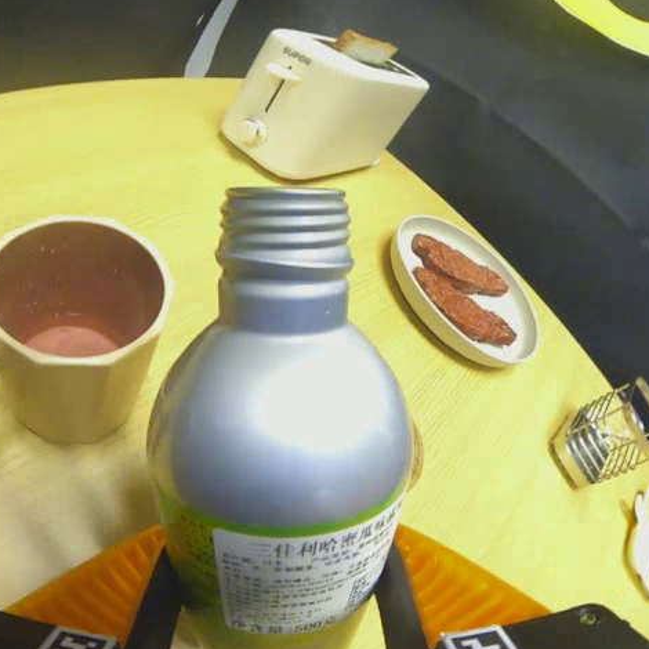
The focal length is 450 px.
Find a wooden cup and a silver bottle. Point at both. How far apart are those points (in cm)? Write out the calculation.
Wooden cup: pixel (73, 322), depth ≈ 23.7 cm
Silver bottle: pixel (281, 419), depth ≈ 8.2 cm
Gap across the image ≈ 12.2 cm
Depth gap = 23.7 − 8.2 = 15.5 cm
Distance = √(gap across the image² + depth gap²) = √(12.2² + 15.5²) = 19.7 cm
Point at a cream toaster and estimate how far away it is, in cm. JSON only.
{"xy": [319, 104], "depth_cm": 36.2}
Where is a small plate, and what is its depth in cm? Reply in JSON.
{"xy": [511, 347], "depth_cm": 40.4}
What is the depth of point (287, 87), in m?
0.362
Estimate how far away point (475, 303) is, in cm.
40.9
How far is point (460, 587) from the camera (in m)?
0.096
